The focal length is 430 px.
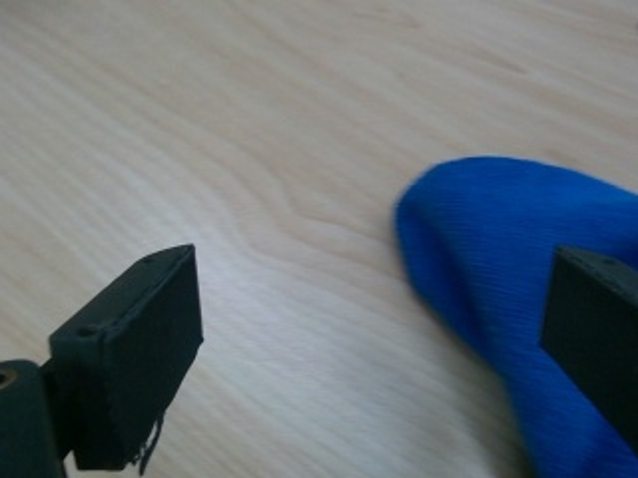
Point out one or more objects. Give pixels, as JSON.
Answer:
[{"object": "cloth", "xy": [551, 269]}]

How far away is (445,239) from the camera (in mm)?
145

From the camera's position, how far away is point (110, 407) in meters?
0.065

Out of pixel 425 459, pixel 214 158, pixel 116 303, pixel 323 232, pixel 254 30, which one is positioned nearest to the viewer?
pixel 116 303

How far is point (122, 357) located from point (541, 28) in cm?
30.7

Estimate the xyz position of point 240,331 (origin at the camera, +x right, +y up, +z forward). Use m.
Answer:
(-0.028, -0.034, 0.159)

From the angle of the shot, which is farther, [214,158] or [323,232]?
[214,158]

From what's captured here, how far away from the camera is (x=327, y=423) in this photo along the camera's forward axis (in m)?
0.141

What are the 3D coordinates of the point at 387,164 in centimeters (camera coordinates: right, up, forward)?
(3.3, 3.5, 20.4)

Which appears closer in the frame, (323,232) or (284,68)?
(323,232)

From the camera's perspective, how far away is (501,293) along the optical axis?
12.5 cm

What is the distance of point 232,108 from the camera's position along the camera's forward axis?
225mm

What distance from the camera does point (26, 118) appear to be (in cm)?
22.0

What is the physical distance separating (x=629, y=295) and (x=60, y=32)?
1.020ft

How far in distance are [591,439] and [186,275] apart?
0.099m

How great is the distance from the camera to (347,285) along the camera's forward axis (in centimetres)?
16.9

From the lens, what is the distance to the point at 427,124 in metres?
0.220

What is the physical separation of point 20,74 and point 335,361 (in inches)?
9.11
